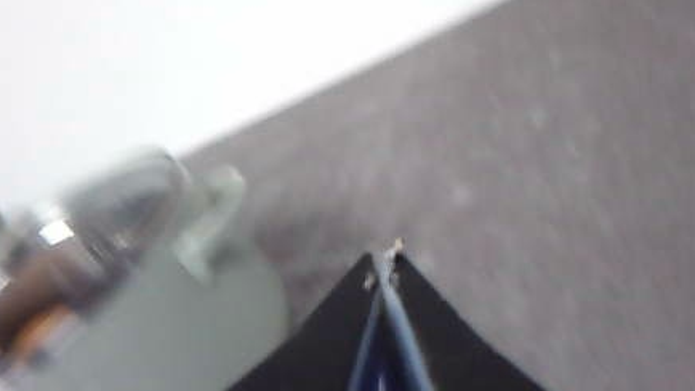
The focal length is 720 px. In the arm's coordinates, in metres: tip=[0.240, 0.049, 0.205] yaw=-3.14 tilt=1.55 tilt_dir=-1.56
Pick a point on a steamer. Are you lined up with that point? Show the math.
Steamer: pixel (132, 345)
Going straight down, the gripper lands: below the image
Gap right in the image ≈ -0.187 m
Gap up in the image ≈ 0.181 m
Image right, in the arm's axes = (cos(yaw), sin(yaw)) = (cos(-3.14), sin(-3.14)) = (-1.000, -0.002)
Image up, in the arm's axes = (-sin(yaw), cos(yaw)) = (0.002, -1.000)
Move = gap right × image right + gap up × image up = -0.187 × (-1.000, -0.002) + 0.181 × (0.002, -1.000) = (0.187, -0.181) m
Goal = tip + move = (0.240, 0.049) + (0.187, -0.181) = (0.427, -0.132) m
Distance to move = √(0.187² + (-0.181)²) = 0.260 m
Lined up (within 0.02 m)? 0.260 ≥ 0.02, so no
